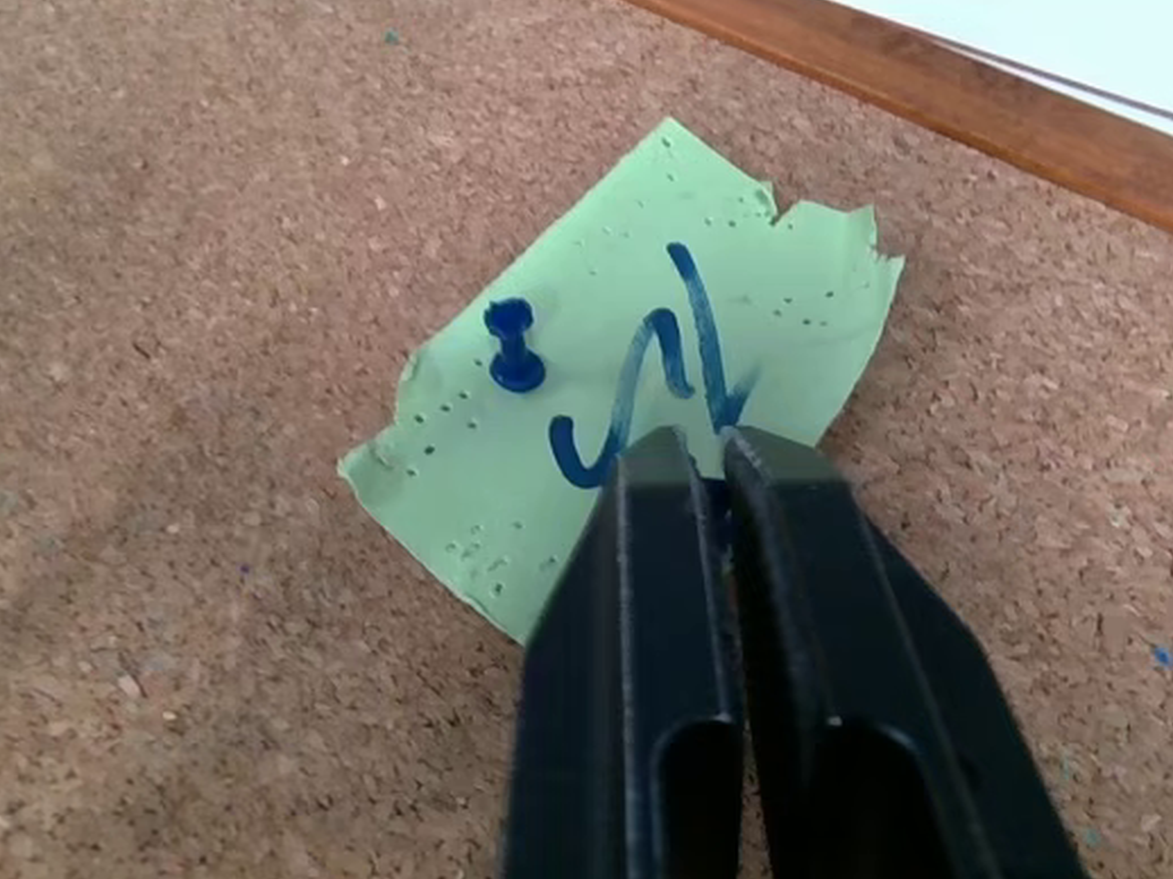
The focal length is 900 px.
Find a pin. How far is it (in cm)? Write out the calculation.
Pixel: (519, 372)
Opposite edges: (510, 299), (519, 389)
Size in the image = √((519 - 510)² + (389 - 299)²) = 90 px
True size ≈ 1.2 cm
Depth = focal length × true size / size in the image = 900 × 1.2 / 90 = 12.0 cm
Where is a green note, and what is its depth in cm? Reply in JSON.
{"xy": [465, 483], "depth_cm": 11.5}
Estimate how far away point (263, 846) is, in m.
0.09
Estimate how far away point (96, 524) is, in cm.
11.4
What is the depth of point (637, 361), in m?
0.12
